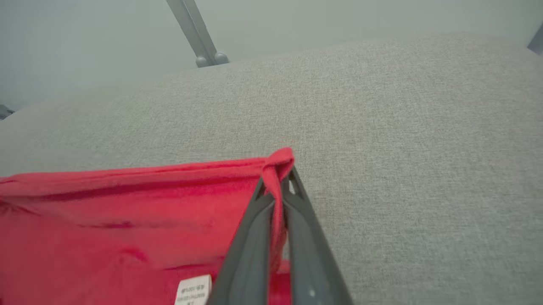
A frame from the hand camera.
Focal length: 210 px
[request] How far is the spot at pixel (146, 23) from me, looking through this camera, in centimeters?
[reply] Maybe 59.7 centimeters.
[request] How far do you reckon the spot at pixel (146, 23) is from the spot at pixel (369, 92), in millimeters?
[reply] 678 millimeters
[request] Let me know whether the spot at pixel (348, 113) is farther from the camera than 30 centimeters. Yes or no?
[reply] no
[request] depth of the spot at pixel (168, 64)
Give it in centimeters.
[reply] It's about 70.3 centimeters away.
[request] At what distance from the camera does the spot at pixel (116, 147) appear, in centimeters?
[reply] It's roughly 25.4 centimeters from the lens.
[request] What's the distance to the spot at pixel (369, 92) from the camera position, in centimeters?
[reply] The spot at pixel (369, 92) sits about 22.8 centimeters away.
